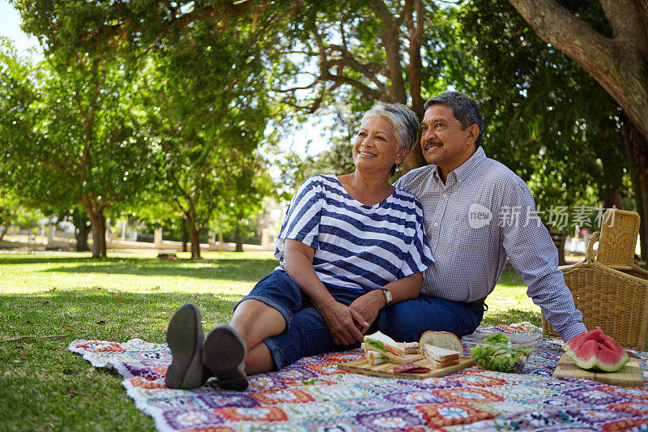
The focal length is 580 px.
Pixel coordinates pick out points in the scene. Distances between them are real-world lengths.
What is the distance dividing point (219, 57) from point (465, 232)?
32.3 ft

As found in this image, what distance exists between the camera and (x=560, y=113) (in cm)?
1313

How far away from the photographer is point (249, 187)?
82.1 ft

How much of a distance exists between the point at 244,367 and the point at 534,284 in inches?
89.6

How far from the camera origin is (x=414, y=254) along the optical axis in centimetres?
415

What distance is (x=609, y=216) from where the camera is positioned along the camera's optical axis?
5.47m

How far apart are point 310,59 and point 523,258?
12.4 meters

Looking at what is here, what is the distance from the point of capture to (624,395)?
9.59ft

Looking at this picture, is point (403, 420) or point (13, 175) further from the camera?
point (13, 175)

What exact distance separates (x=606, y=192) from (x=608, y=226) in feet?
52.0

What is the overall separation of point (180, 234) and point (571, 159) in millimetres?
34126

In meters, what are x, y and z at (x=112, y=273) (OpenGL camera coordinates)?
(-5.06, -1.37, -13.86)

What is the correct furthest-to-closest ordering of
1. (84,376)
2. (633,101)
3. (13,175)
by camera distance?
(13,175)
(633,101)
(84,376)

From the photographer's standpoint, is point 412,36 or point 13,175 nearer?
point 412,36

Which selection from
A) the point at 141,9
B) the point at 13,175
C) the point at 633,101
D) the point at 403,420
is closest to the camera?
the point at 403,420

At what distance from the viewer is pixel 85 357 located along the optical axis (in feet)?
11.3

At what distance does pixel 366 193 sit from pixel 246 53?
31.8ft

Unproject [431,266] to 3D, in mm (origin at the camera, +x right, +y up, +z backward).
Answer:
(792, -371, -4281)

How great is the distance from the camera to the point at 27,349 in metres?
3.70

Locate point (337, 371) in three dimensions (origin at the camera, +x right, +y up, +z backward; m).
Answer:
(0.08, -0.90, -3.35)

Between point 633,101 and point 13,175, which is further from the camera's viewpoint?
point 13,175

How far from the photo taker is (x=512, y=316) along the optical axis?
7039mm

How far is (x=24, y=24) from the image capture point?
1116 cm
